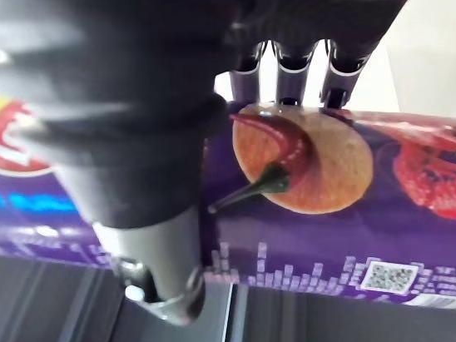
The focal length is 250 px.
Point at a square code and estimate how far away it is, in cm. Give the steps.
Pixel: (389, 276)
Edge pixels: (365, 275), (414, 281)
Span in the image = sqrt((414 - 365)^2 + (281 - 275)^2) = 49 px
Real span: about 1.6 cm
Distance from the camera = focal length * real span / span in the image = 250 * 1.6 / 49 = 8.2 cm
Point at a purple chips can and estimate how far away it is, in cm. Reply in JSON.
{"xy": [450, 234], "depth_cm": 8.0}
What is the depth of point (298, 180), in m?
0.09
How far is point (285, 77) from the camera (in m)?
0.12
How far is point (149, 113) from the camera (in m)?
0.05
